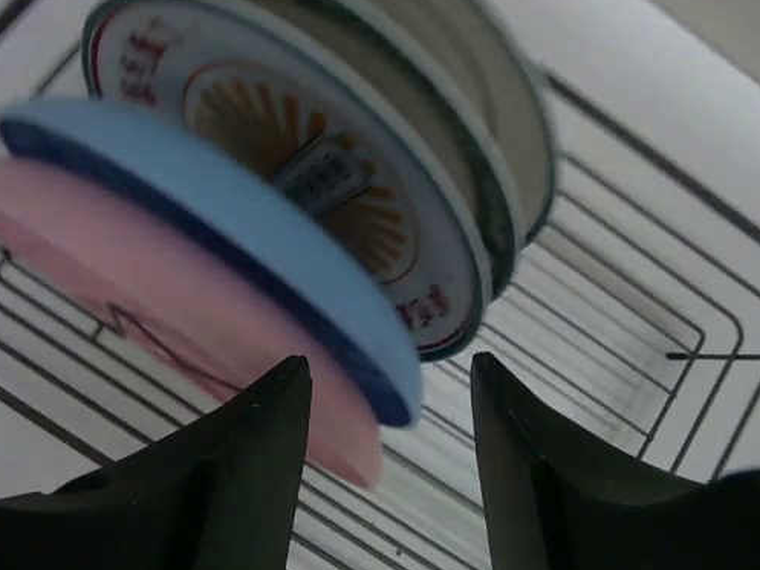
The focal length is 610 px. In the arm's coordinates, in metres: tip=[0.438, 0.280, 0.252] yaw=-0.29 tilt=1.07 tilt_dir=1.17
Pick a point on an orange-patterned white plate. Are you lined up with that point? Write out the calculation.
Orange-patterned white plate: pixel (303, 170)
Going straight down, the gripper lands at: (370, 374)
Offset right in the image ≈ -0.021 m
Offset up in the image ≈ 0.085 m
Image right, in the arm's axes = (cos(yaw), sin(yaw)) = (cos(-0.29), sin(-0.29)) = (0.958, -0.286)
Image up, in the arm's axes = (-sin(yaw), cos(yaw)) = (0.286, 0.958)
Move = offset right * image right + offset up * image up = -0.021 * (0.958, -0.286) + 0.085 * (0.286, 0.958) = (0.004, 0.087) m
Target = tip + move = (0.438, 0.280) + (0.004, 0.087) = (0.442, 0.367) m
Length of the move = sqrt(0.004^2 + 0.087^2) = 0.087 m
Lined up (within 0.02 m)? 0.087 >= 0.02, so no
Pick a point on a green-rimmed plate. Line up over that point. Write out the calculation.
Green-rimmed plate: pixel (488, 210)
Going straight down, the gripper lands at: (370, 374)
Offset right in the image ≈ 0.042 m
Offset up in the image ≈ 0.058 m
Image right, in the arm's axes = (cos(yaw), sin(yaw)) = (cos(-0.29), sin(-0.29)) = (0.958, -0.286)
Image up, in the arm's axes = (-sin(yaw), cos(yaw)) = (0.286, 0.958)
Move = offset right * image right + offset up * image up = 0.042 * (0.958, -0.286) + 0.058 * (0.286, 0.958) = (0.057, 0.044) m
Target = tip + move = (0.438, 0.280) + (0.057, 0.044) = (0.495, 0.324) m
Length of the move = sqrt(0.057^2 + 0.044^2) = 0.072 m
Lined up to begin with (within 0.02 m)? 0.072 >= 0.02, so no
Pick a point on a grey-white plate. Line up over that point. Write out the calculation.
Grey-white plate: pixel (508, 101)
Going straight down, the gripper lands at: (370, 374)
Offset right in the image ≈ 0.046 m
Offset up in the image ≈ 0.091 m
Image right, in the arm's axes = (cos(yaw), sin(yaw)) = (cos(-0.29), sin(-0.29)) = (0.958, -0.286)
Image up, in the arm's axes = (-sin(yaw), cos(yaw)) = (0.286, 0.958)
Move = offset right * image right + offset up * image up = 0.046 * (0.958, -0.286) + 0.091 * (0.286, 0.958) = (0.070, 0.074) m
Target = tip + move = (0.438, 0.280) + (0.070, 0.074) = (0.508, 0.354) m
Length of the move = sqrt(0.070^2 + 0.074^2) = 0.102 m
Lined up to begin with (within 0.02 m)? 0.102 >= 0.02, so no
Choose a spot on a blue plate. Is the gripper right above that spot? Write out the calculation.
Blue plate: pixel (211, 216)
Going straight down, the gripper lands at: (370, 374)
Offset right in the image ≈ -0.046 m
Offset up in the image ≈ 0.041 m
Image right, in the arm's axes = (cos(yaw), sin(yaw)) = (cos(-0.29), sin(-0.29)) = (0.958, -0.286)
Image up, in the arm's axes = (-sin(yaw), cos(yaw)) = (0.286, 0.958)
Move = offset right * image right + offset up * image up = -0.046 * (0.958, -0.286) + 0.041 * (0.286, 0.958) = (-0.032, 0.052) m
Target = tip + move = (0.438, 0.280) + (-0.032, 0.052) = (0.406, 0.332) m
Length of the move = sqrt((-0.032)^2 + 0.052^2) = 0.061 m
Lined up (within 0.02 m)? 0.061 >= 0.02, so no
